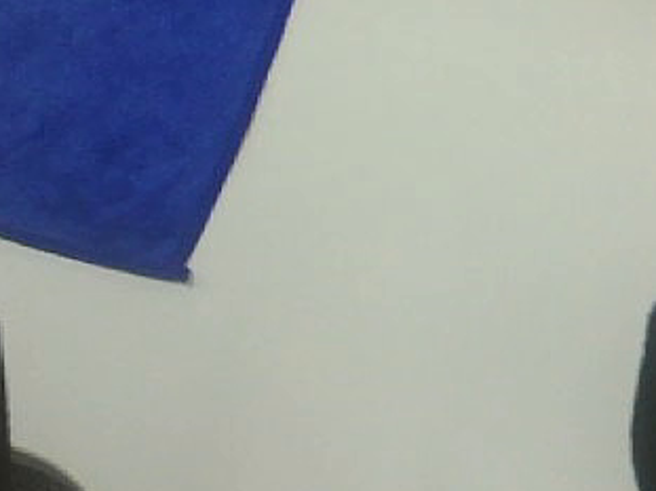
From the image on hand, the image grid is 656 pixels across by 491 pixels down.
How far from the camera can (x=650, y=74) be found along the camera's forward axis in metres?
0.43

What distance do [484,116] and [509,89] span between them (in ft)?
0.06

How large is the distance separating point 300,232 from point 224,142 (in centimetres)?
5.0

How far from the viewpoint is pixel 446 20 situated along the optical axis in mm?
440

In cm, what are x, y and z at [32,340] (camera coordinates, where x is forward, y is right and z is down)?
(37.0, -10.1, 3.2)

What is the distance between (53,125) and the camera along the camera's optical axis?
411mm

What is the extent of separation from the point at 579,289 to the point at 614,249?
2.2cm

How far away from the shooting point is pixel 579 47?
1.420 ft

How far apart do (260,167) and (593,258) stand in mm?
128

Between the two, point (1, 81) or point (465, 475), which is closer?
point (465, 475)

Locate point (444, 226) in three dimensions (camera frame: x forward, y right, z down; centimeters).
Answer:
(39.2, 4.3, -0.7)

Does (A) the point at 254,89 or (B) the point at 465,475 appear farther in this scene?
(A) the point at 254,89

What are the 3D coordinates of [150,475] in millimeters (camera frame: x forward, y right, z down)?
(348, -56, 72)

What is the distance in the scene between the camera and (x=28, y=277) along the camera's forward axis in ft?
1.25

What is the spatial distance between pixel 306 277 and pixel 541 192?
0.10m

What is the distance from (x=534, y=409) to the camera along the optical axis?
35.9 cm

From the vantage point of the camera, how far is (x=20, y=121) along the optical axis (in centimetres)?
41.1

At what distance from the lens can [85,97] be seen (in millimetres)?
417

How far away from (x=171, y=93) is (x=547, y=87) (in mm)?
152

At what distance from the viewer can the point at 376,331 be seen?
14.65 inches
